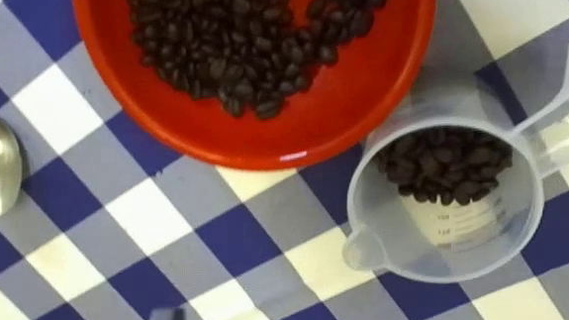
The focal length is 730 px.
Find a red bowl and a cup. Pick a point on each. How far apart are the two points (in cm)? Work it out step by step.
Red bowl: at (329, 116), depth ≈ 37.3 cm
Cup: at (429, 243), depth ≈ 38.4 cm
Difference across the image ≈ 8.5 cm
Depth difference = 38.4 - 37.3 = 1.1 cm
Total distance = sqrt(difference across the image^2 + depth difference^2) = sqrt(8.5^2 + 1.1^2) = 8.6 cm
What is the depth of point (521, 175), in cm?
36.1
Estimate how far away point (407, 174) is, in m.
0.389
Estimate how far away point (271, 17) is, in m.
0.375
